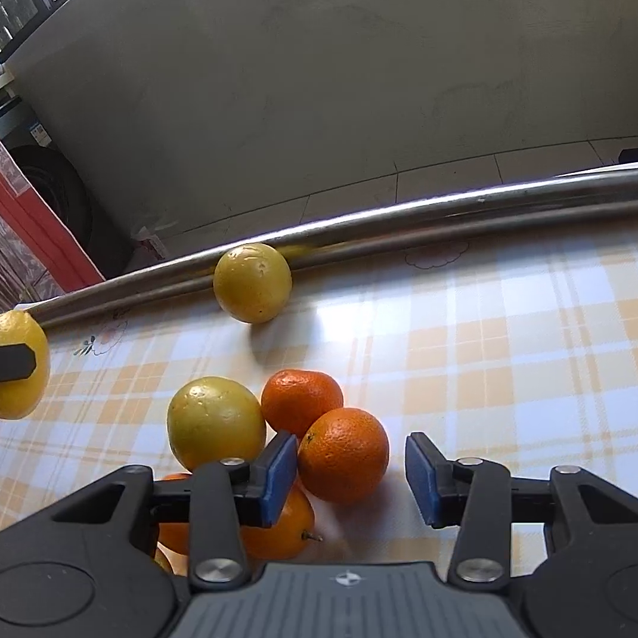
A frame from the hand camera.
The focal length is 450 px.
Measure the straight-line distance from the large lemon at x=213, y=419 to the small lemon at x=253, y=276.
roughly 9.5 cm
